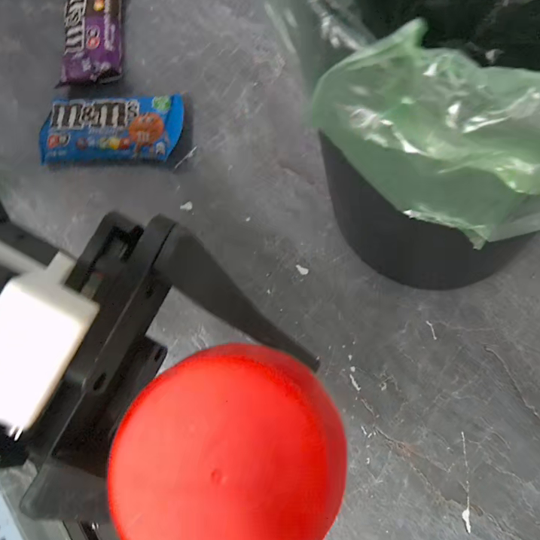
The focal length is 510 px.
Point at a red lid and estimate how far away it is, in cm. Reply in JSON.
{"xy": [230, 453], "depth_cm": 13.9}
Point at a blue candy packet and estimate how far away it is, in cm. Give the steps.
Pixel: (95, 130)
Edges: (41, 131), (182, 127)
Span in pixels = √((182 - 41)² + (131 - 127)²) = 141 px
Actual span ≈ 12.8 cm
Distance = focal length · actual span / span in pixels = 510 · 12.8 / 141 = 46.3 cm
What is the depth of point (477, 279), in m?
0.399
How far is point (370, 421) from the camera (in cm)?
39.4
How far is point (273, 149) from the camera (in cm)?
45.0
